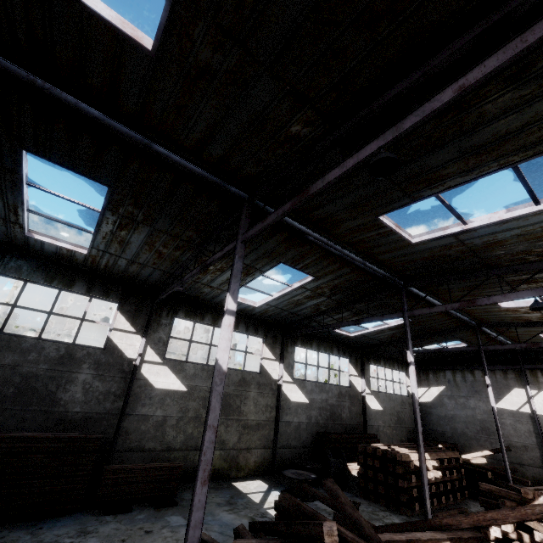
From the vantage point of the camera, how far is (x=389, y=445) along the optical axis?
558 inches

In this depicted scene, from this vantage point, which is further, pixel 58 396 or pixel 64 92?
pixel 58 396

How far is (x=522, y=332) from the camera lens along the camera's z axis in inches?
635

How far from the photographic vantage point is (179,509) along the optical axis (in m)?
9.12

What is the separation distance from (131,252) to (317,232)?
702 centimetres

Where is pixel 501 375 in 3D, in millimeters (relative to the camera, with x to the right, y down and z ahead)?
(17221, 7770, 20297)

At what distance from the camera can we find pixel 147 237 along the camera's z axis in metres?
9.46

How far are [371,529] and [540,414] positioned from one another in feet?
68.8

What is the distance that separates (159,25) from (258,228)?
379 centimetres

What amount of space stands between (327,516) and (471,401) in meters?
17.8

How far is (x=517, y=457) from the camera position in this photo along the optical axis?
18.3 metres

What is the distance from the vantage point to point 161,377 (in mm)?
12289

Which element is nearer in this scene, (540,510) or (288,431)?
(540,510)

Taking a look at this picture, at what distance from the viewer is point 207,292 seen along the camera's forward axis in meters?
13.3

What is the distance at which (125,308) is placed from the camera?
40.0 ft

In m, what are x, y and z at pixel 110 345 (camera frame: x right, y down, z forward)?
(-6.78, 3.13, 11.45)

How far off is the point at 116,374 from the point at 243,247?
8.69 meters

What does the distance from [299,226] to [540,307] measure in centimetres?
763

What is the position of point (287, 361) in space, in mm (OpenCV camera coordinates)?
(973, 5548, 16828)

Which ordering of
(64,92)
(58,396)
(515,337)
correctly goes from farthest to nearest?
(515,337)
(58,396)
(64,92)

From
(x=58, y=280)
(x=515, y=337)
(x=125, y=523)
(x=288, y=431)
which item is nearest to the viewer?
(x=125, y=523)

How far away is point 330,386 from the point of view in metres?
18.5

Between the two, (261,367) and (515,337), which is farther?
(515,337)
